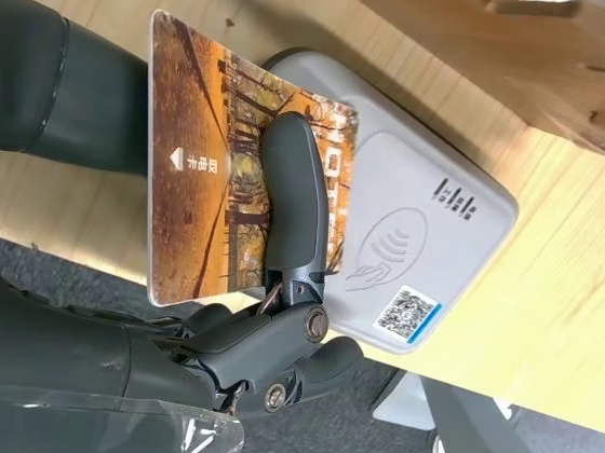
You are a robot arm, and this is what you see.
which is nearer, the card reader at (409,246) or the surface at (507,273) the card reader at (409,246)
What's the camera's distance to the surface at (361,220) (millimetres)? approx. 205 millimetres
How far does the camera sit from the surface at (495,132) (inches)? approx. 9.4 inches
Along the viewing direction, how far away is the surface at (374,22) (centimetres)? approx. 20.2 centimetres
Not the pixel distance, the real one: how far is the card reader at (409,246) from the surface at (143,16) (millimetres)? approx. 145 millimetres
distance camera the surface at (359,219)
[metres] approx. 0.205 metres
